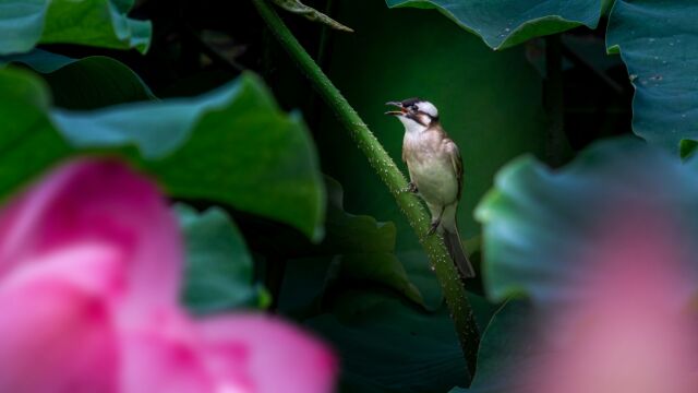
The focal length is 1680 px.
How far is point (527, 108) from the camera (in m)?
1.389
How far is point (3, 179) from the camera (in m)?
0.711
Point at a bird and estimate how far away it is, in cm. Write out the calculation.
Position in the image: (433, 173)
Opposite edges: (411, 98), (466, 277)
Apparent size = sqrt((466 - 411)^2 + (277 - 98)^2) = 187 px
True size ≈ 17.0 cm
Depth = focal length * true size / apparent size = 1680 * 17.0 / 187 = 152.7 cm
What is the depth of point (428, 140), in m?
1.556
